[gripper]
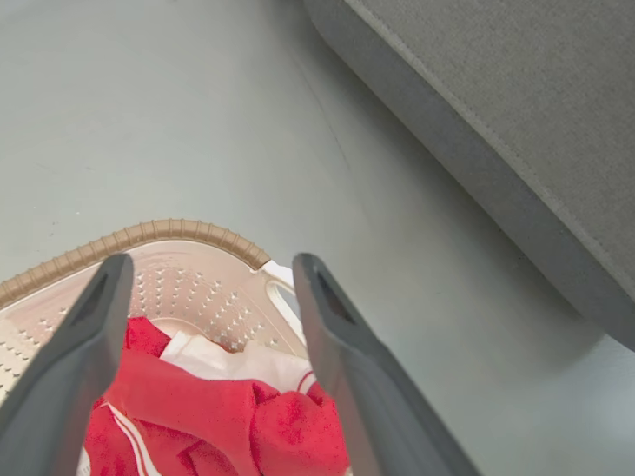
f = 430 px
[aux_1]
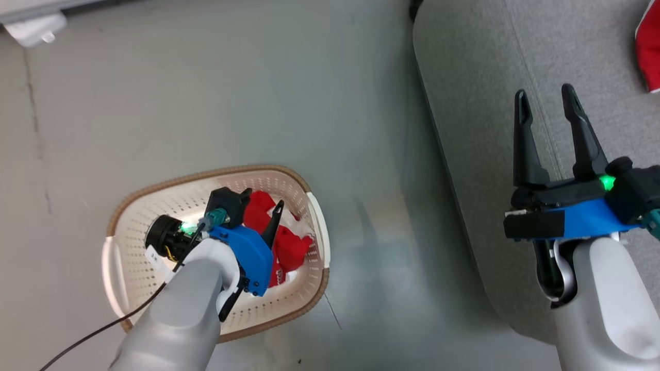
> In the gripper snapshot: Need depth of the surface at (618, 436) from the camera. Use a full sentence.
The distance from the camera to the surface at (618, 436) is 0.449 metres.
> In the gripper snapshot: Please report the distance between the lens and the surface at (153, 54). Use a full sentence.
The distance from the camera to the surface at (153, 54) comes out to 0.437 metres.
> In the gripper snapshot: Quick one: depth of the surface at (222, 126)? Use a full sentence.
Seen from the camera, the surface at (222, 126) lies at a depth of 0.434 metres.
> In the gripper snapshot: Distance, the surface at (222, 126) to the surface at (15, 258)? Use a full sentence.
The straight-line distance between the surface at (222, 126) and the surface at (15, 258) is 0.236 metres.
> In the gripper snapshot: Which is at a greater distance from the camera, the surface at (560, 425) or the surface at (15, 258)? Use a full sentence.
Measured from the camera, the farther of the surface at (560, 425) and the surface at (15, 258) is the surface at (560, 425).
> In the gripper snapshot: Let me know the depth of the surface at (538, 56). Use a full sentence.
Measured from the camera, the surface at (538, 56) is 0.311 metres away.
